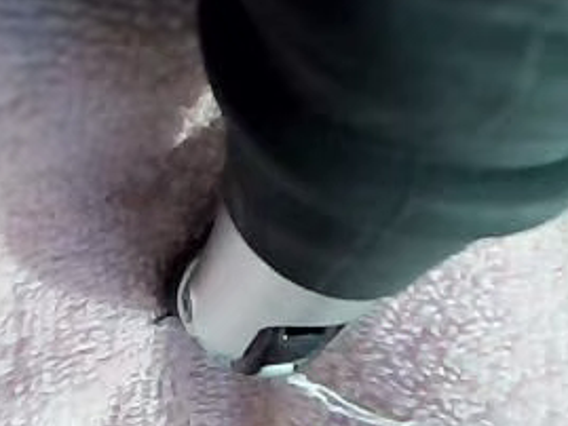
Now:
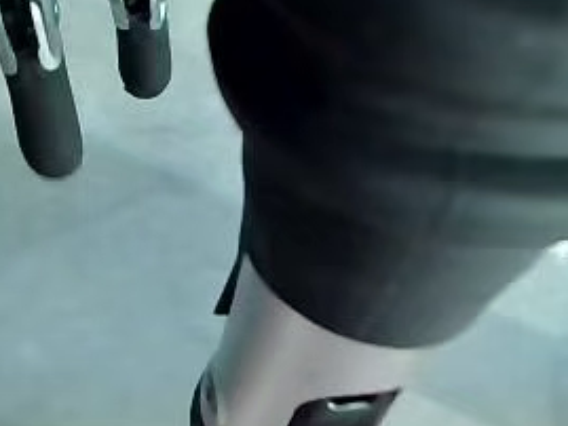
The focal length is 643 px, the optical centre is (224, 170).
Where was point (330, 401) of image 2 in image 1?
on the gripper
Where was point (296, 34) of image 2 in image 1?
on the gripper
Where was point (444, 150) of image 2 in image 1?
on the gripper
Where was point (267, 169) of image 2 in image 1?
on the gripper
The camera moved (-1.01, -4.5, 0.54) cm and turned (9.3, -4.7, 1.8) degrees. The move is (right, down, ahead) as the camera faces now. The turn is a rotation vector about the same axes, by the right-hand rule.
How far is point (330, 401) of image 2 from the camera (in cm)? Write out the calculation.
Match in image 1: it moves with the camera, so can't triangulate
Depth ~ 8.9 cm
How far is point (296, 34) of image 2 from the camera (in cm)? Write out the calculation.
Match in image 1: it moves with the camera, so can't triangulate
Depth ~ 6.2 cm
